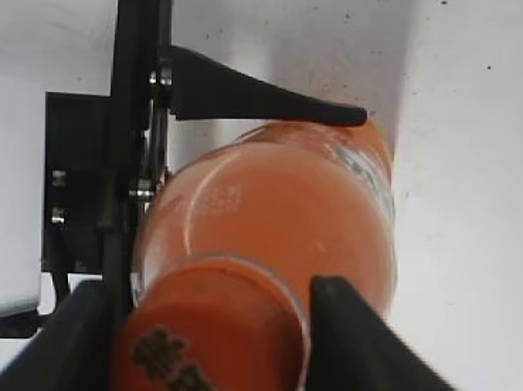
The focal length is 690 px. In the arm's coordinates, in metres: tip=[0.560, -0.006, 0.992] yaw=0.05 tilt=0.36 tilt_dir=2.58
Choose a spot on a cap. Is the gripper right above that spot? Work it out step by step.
Cap: at (206, 373)
Going straight down, the gripper lands at: (214, 329)
Gap right in the image ≈ 0.004 m
Gap up in the image ≈ 0.002 m
Image right, in the arm's axes = (cos(yaw), sin(yaw)) = (cos(0.05), sin(0.05)) = (0.999, 0.050)
Image up, in the arm's axes = (-sin(yaw), cos(yaw)) = (-0.050, 0.999)
Move = gap right · image right + gap up · image up = 0.004 · (0.999, 0.050) + 0.002 · (-0.050, 0.999) = (0.004, 0.002) m
Goal = tip + move = (0.560, -0.006) + (0.004, 0.002) = (0.564, -0.004) m
Distance to move = √(0.004² + 0.002²) = 0.004 m
Lined up (within 0.02 m)? 0.004 < 0.02, so yes
